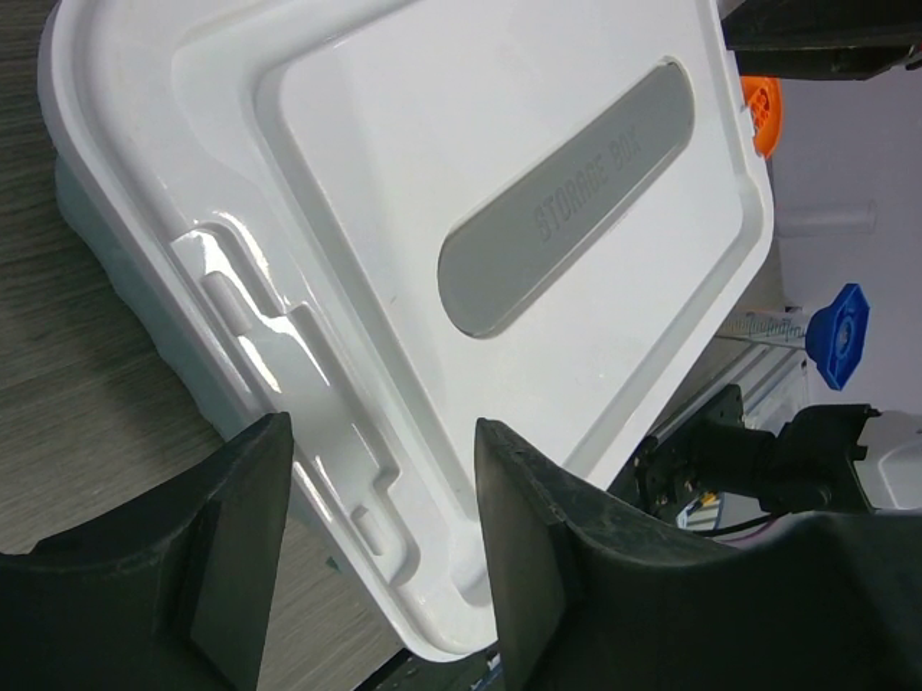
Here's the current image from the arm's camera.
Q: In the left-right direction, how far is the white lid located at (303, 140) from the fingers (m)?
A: left 0.017
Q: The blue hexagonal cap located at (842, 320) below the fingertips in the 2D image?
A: no
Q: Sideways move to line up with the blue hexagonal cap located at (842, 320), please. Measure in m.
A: right 0.242
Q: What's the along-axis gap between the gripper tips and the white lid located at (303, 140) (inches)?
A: 1.9
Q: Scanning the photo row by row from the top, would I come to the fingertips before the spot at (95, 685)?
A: yes
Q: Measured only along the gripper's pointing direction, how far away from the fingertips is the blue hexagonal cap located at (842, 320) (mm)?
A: 137
